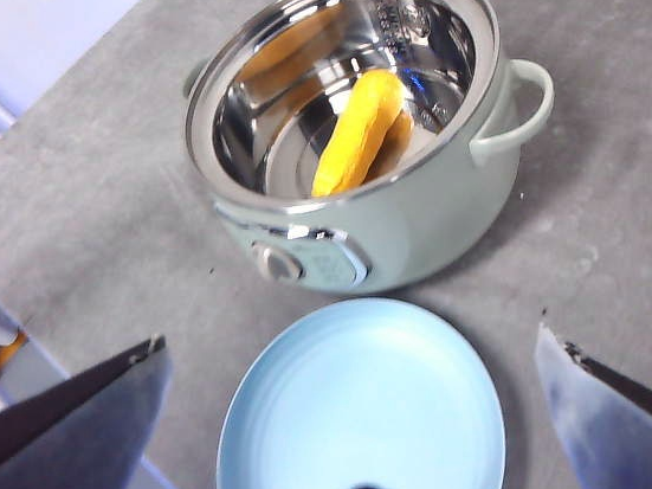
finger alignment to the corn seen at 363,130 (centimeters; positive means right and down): [+0.5, -0.7]
